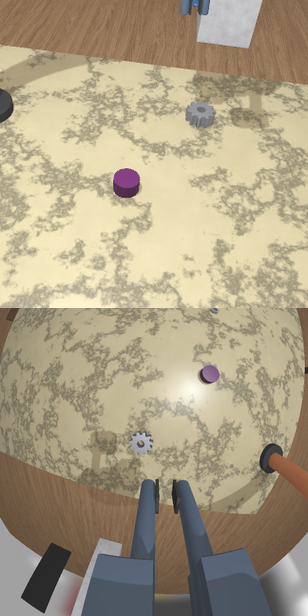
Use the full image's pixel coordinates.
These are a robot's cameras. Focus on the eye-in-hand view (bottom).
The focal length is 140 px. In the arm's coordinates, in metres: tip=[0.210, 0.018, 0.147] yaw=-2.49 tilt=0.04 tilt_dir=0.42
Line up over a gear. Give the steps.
Gear: at (139, 446)
Where the gripper would land: (163, 435)
Gap right in the image ≈ -0.052 m
Gap up in the image ≈ -0.024 m
Image right, in the arm's axes = (cos(yaw), sin(yaw)) = (cos(-2.49), sin(-2.49)) = (-0.795, -0.606)
Image up, in the arm's axes = (-sin(yaw), cos(yaw)) = (0.606, -0.795)
Move = gap right * image right + gap up * image up = -0.052 * (-0.795, -0.606) + (-0.024) * (0.606, -0.795) = (0.027, 0.051) m
Goal = tip + move = (0.210, 0.018) + (0.027, 0.051) = (0.237, 0.069) m
Length of the move = sqrt(0.027^2 + 0.051^2) = 0.058 m
Lined up already (within 0.02 m)? 0.058 >= 0.02, so no
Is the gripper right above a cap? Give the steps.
Cap: at (209, 374)
Where the gripper would land: (163, 435)
Gap right in the image ≈ 0.089 m
Gap up in the image ≈ 0.143 m
Image right, in the arm's axes = (cos(yaw), sin(yaw)) = (cos(-2.49), sin(-2.49)) = (-0.795, -0.606)
Image up, in the arm's axes = (-sin(yaw), cos(yaw)) = (0.606, -0.795)
Move = gap right * image right + gap up * image up = 0.089 * (-0.795, -0.606) + 0.143 * (0.606, -0.795) = (0.016, -0.168) m
Goal = tip + move = (0.210, 0.018) + (0.016, -0.168) = (0.226, -0.150) m
Length of the move = sqrt(0.016^2 + (-0.168)^2) = 0.169 m
Lined up (within 0.02 m)? 0.169 >= 0.02, so no
